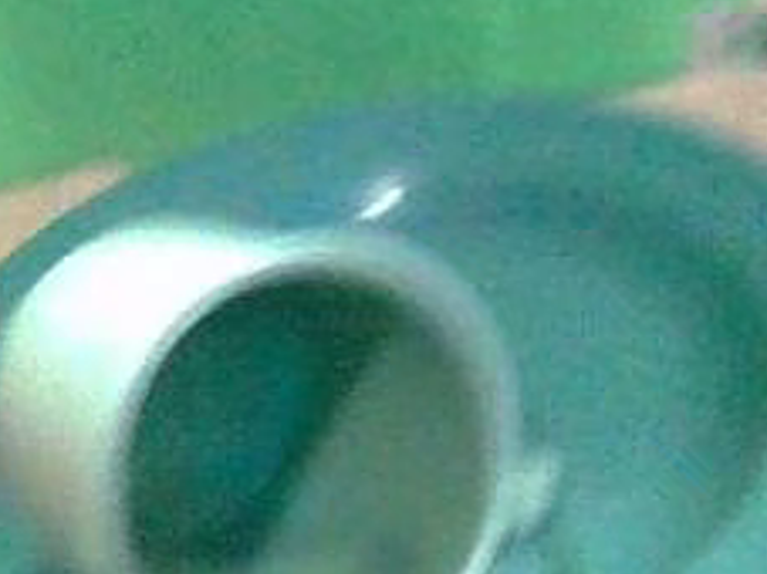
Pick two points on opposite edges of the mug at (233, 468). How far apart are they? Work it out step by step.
Actual span ≈ 8.6 cm
Edges: (44, 548), (505, 355)
Apparent span = √((505 - 44)² + (548 - 355)²) = 500 px
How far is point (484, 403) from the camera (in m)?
0.24
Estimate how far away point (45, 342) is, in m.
0.24
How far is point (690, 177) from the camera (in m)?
0.33
